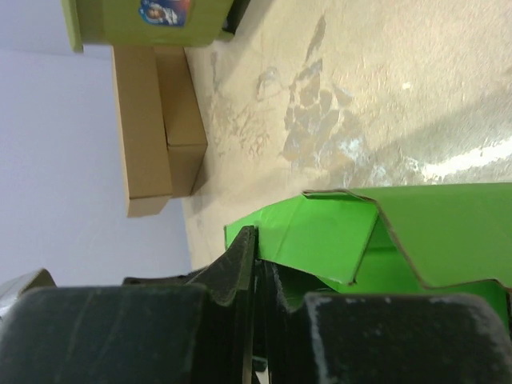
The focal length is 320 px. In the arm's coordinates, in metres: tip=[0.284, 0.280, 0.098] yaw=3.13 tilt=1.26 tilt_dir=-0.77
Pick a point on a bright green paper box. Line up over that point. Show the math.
Bright green paper box: pixel (433, 239)
Spot straight below the gripper: (259, 234)
Offset right in the image ≈ 0.081 m
Offset up in the image ≈ 0.018 m
Image right, in the arm's axes = (cos(yaw), sin(yaw)) = (cos(3.13), sin(3.13)) = (-1.000, 0.012)
Image up, in the arm's axes = (-sin(yaw), cos(yaw)) = (-0.012, -1.000)
Move = offset right × image right + offset up × image up = 0.081 × (-1.000, 0.012) + 0.018 × (-0.012, -1.000) = (-0.081, -0.017) m
New position = tip + move = (0.284, 0.280) + (-0.081, -0.017) = (0.203, 0.263) m
Distance to move = √((-0.081)² + (-0.017)²) = 0.083 m
Lined up before moving (within 0.02 m)? 0.083 ≥ 0.02, so no
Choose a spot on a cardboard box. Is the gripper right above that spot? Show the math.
Cardboard box: pixel (162, 138)
Spot straight below the gripper: (259, 234)
Offset right in the image ≈ -0.363 m
Offset up in the image ≈ 0.054 m
Image right, in the arm's axes = (cos(yaw), sin(yaw)) = (cos(3.13), sin(3.13)) = (-1.000, 0.012)
Image up, in the arm's axes = (-sin(yaw), cos(yaw)) = (-0.012, -1.000)
Move = offset right × image right + offset up × image up = -0.363 × (-1.000, 0.012) + 0.054 × (-0.012, -1.000) = (0.362, -0.058) m
New position = tip + move = (0.284, 0.280) + (0.362, -0.058) = (0.646, 0.222) m
Distance to move = √(0.362² + (-0.058)²) = 0.367 m
Lined up (within 0.02 m)? 0.367 ≥ 0.02, so no
